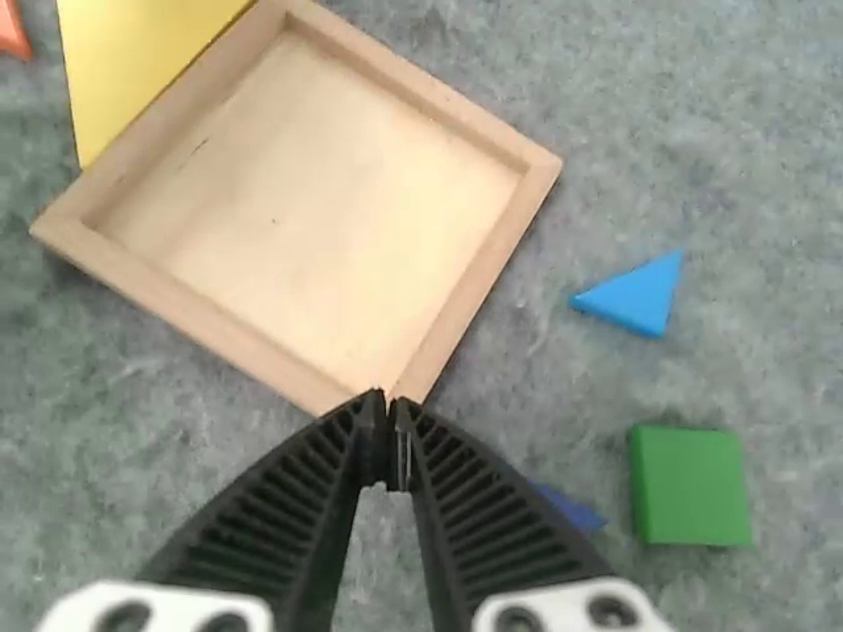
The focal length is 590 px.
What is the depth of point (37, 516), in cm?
15.5
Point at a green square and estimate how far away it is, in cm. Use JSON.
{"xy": [688, 483], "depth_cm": 18.4}
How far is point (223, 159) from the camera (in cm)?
19.3
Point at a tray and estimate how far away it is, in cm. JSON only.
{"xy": [540, 170], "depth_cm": 21.1}
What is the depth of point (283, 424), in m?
0.173
